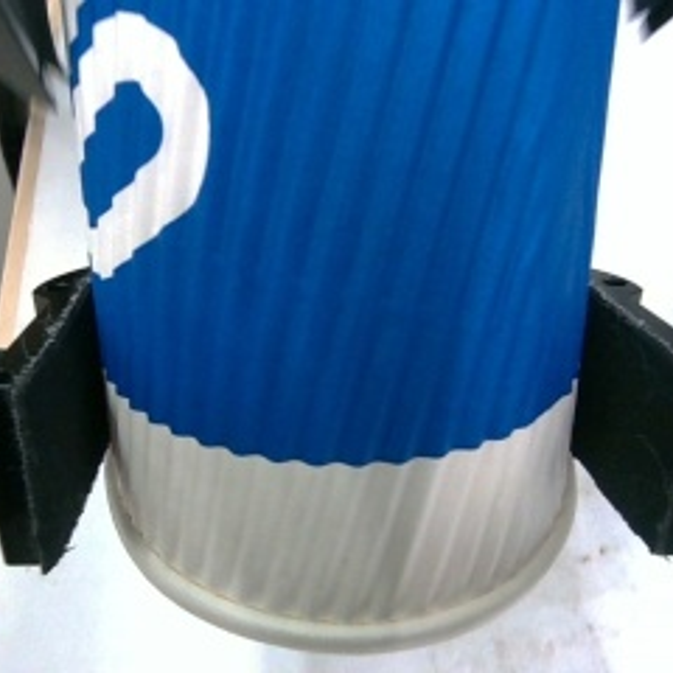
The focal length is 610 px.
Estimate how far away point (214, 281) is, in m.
0.070
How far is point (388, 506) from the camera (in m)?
0.077
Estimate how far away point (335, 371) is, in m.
0.070
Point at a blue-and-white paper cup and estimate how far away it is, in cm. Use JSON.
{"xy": [340, 150], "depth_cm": 6.2}
